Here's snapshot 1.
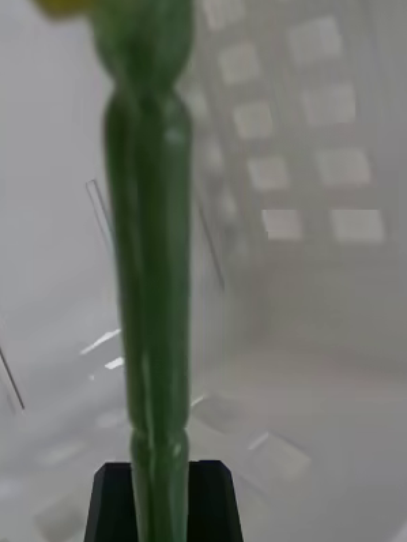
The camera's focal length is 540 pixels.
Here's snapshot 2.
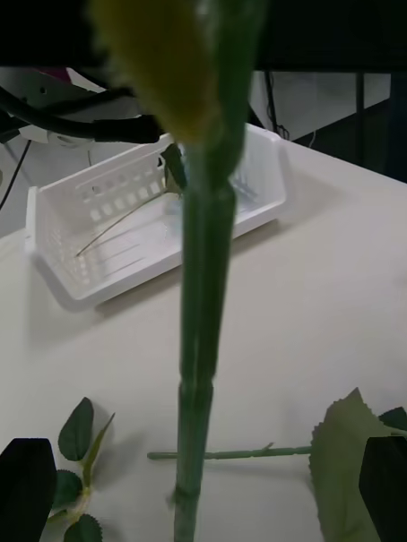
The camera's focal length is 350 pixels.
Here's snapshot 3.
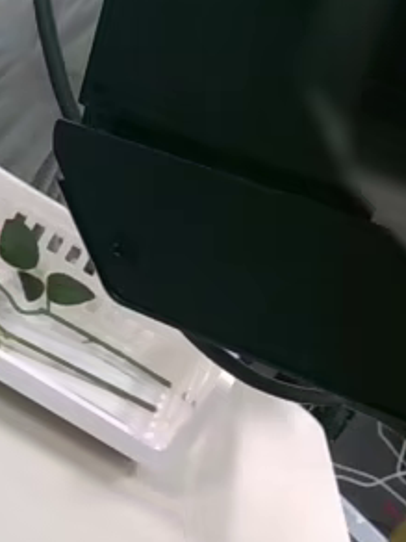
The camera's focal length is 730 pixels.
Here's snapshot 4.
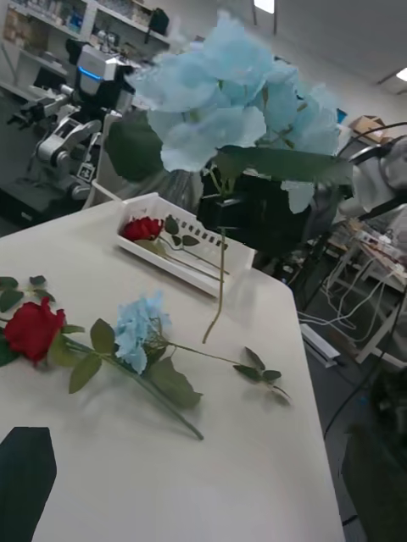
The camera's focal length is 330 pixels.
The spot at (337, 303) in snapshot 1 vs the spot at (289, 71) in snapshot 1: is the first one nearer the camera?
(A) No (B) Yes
A
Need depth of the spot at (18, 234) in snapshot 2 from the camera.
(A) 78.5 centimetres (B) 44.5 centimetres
A
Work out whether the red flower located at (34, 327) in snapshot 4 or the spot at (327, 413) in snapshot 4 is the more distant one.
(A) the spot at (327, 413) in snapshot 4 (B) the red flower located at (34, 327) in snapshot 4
A
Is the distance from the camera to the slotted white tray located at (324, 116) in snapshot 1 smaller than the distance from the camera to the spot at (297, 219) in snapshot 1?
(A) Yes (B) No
A
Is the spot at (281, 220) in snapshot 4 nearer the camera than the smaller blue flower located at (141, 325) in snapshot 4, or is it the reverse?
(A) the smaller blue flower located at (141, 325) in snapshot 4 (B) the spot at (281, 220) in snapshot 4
B
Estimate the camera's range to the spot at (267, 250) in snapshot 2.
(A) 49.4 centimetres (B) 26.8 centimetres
A
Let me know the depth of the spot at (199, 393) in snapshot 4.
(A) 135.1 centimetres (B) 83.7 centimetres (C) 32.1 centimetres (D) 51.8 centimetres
D
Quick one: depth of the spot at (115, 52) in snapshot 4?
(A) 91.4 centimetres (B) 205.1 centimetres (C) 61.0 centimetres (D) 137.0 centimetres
B
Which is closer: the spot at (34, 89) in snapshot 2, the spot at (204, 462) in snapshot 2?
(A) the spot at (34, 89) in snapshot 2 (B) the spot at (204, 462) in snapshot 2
A
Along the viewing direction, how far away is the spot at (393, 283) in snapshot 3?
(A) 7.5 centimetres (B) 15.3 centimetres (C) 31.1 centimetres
A
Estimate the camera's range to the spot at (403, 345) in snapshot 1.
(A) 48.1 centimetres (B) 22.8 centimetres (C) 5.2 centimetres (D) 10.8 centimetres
B
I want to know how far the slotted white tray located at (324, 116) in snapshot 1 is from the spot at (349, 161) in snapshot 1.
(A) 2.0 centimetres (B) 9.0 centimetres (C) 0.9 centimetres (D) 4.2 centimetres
A
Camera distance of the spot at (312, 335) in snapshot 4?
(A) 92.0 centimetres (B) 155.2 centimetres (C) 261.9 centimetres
C
